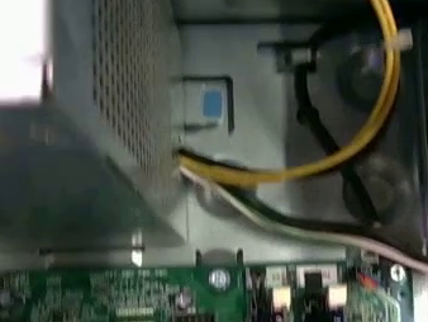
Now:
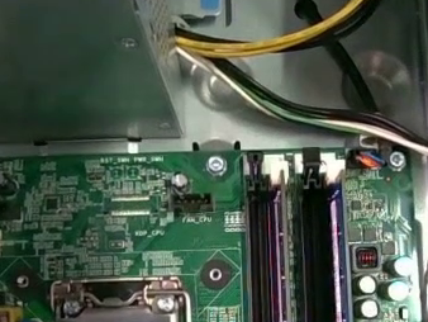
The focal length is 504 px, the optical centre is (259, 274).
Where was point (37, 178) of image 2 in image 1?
[43, 292]
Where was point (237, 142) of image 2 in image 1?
[240, 250]
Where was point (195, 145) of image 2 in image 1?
[198, 253]
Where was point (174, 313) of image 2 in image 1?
out of view
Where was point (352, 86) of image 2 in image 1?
[353, 193]
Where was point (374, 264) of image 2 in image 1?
out of view
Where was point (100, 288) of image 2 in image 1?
out of view
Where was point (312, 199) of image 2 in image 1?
[313, 318]
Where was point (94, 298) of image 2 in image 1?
out of view
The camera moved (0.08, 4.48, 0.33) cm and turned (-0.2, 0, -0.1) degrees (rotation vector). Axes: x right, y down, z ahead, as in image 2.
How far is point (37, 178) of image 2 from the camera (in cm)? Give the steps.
Match in image 1: (43, 292)
Lens distortion: small
Without the rotation = (43, 292) rotated by (0.2, 0, 0.1) degrees = (43, 290)
Disparity in y = 290 − 178 = 112 px
Pixels from centre = 290 − 274 = 16 px
Depth = (focal length × move down − pixels from centre × move ahead) ÷ disparity = (504 × 4.48 − 16 × 0.33) ÷ 112 = (2257.92 − 5.28) ÷ 112 = 2252.64 ÷ 112 = 20.1 cm
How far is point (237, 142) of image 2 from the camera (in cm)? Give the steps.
Match in image 1: (240, 250)
Lens distortion: small
Without the rotation = (240, 250) rotated by (0.2, 0, 0.1) degrees = (240, 248)
Disparity in y = 248 − 142 = 106 px
Pixels from centre = 248 − 274 = -26 px
Depth = (focal length × move down − pixels from centre × move ahead) ÷ disparity = (504 × 4.48 − (-26) × 0.33) ÷ 106 = (2257.92 − (-8.58)) ÷ 106 = 2266.5 ÷ 106 = 21.4 cm
